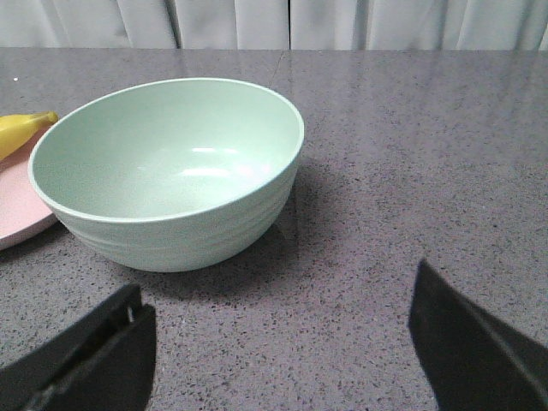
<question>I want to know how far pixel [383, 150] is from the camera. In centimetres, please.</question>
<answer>~46.0 cm.</answer>
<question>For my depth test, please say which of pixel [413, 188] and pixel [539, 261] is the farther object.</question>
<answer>Pixel [413, 188].</answer>
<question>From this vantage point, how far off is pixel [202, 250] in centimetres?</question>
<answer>~27.2 cm.</answer>
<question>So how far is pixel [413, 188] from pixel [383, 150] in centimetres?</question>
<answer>~7.2 cm.</answer>
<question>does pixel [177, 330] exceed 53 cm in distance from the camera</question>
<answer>Nope.</answer>
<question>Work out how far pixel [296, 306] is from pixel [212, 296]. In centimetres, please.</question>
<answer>~6.3 cm.</answer>
